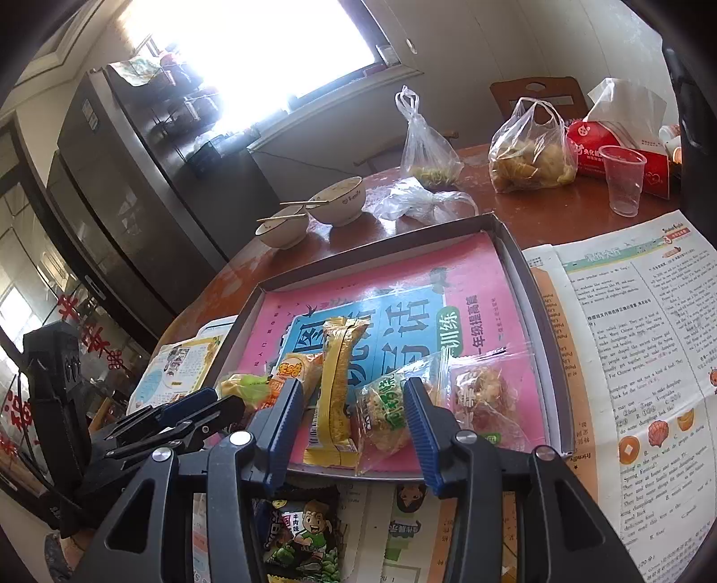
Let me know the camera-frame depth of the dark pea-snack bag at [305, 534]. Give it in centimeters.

12.0 centimeters

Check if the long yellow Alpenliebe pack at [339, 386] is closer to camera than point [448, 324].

yes

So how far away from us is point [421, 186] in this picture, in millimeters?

314 millimeters

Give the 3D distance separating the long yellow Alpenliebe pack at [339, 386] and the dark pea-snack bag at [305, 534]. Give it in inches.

3.9 inches

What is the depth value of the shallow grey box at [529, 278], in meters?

0.164 meters

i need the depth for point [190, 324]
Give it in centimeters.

50.1 centimeters

